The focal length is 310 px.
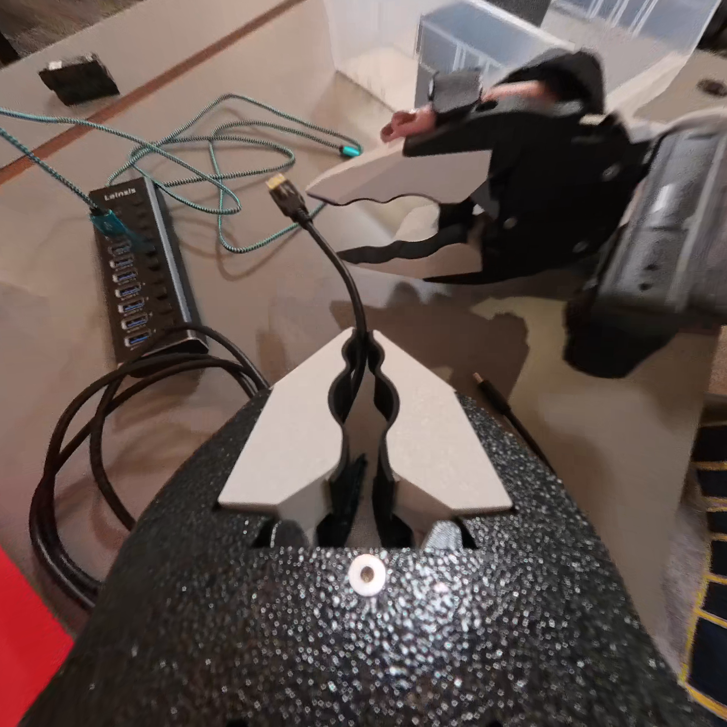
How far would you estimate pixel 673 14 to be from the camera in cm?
26.9

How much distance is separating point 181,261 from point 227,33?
37.1 cm

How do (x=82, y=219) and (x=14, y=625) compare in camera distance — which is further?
(x=82, y=219)

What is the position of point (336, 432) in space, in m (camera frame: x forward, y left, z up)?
(0.081, 0.007, -0.018)

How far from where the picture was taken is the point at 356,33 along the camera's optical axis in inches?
11.92

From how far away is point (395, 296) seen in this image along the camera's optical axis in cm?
23.7

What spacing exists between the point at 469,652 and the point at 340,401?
0.069m

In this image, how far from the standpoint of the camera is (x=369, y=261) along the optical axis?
207 millimetres

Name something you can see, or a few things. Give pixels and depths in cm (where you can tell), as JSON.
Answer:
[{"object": "black hub", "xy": [138, 267], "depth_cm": 21.6}, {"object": "black USB cable", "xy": [338, 267]}, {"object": "teal braided cable", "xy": [106, 224]}, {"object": "small black box", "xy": [78, 78], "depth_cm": 31.5}, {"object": "clear plastic bin", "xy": [472, 47]}]

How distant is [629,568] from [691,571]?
37 millimetres

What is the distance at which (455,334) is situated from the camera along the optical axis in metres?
0.225

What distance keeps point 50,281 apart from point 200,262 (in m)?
0.114

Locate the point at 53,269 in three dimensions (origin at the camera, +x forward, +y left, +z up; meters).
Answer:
(0.243, 0.247, 0.075)

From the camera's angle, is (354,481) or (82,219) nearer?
(354,481)

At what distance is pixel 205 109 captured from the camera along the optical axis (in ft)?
1.033

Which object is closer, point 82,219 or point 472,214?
point 472,214

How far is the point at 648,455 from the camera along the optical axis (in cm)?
19.3

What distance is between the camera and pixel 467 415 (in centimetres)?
8.7
